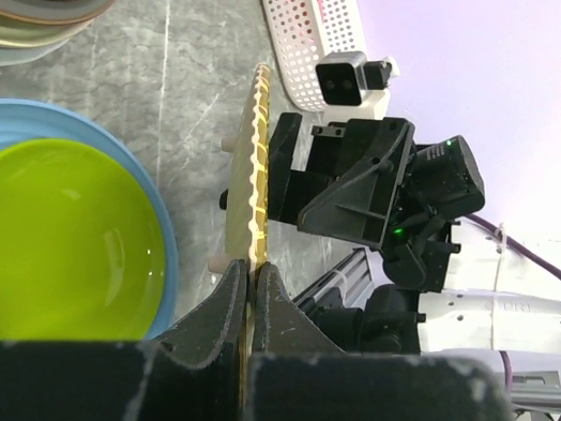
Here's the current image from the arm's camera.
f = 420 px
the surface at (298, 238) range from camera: 59.4 cm
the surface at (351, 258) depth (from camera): 78.9 cm
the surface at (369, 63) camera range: 35.9 cm
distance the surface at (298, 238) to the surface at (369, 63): 29.1 cm
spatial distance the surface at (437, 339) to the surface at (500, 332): 6.6 cm
